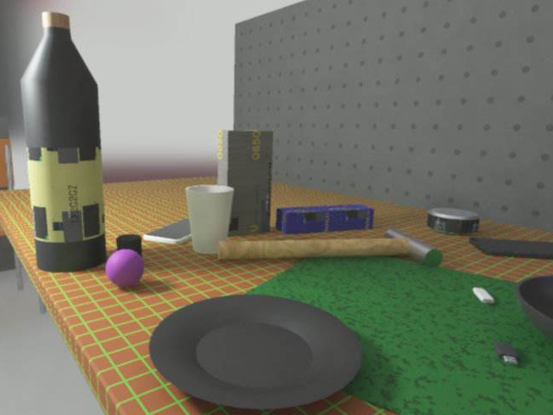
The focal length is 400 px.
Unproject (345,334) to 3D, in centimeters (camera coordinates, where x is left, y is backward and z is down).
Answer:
(-5.6, -33.5, 10.5)

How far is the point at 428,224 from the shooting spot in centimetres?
77.6

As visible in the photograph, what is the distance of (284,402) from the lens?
0.25 meters

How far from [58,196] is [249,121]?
1.04m

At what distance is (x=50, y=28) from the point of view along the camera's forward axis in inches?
17.45

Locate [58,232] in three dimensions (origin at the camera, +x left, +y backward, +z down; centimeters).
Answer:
(26.7, -46.3, 3.1)

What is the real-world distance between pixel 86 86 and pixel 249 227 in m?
0.34

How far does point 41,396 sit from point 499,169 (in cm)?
153.5

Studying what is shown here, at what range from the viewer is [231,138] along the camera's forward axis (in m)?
0.63

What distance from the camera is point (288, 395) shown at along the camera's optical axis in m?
0.26

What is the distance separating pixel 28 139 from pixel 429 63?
0.84 m

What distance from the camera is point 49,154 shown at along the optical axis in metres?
0.44

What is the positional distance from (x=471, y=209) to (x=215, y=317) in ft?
2.37

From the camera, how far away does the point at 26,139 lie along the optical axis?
0.45m

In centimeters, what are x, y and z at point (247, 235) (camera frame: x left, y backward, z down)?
(5.2, -68.2, 4.9)

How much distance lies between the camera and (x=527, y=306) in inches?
13.61

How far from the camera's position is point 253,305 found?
38.4cm

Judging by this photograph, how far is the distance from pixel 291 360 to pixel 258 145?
0.42 meters

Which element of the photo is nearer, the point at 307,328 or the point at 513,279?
the point at 307,328
